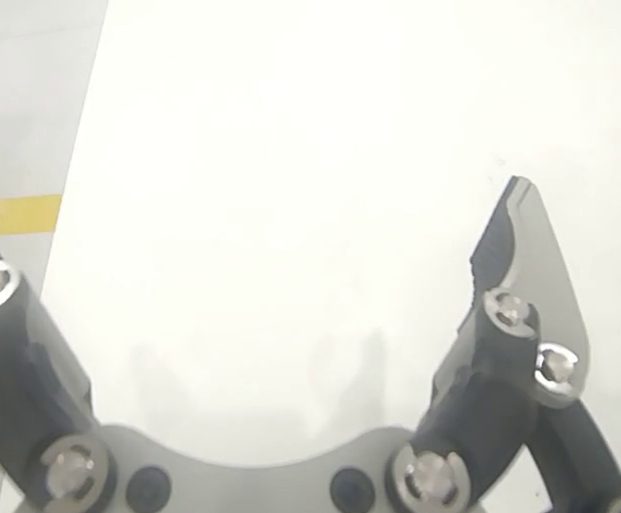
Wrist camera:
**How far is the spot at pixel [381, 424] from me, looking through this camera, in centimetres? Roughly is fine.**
That's 26 centimetres.

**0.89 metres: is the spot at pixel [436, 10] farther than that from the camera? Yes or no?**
no

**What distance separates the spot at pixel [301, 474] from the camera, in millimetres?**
Maybe 71 millimetres.

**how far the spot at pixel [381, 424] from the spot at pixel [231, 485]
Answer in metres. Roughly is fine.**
They're about 0.20 metres apart.

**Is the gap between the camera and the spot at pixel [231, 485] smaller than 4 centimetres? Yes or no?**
no

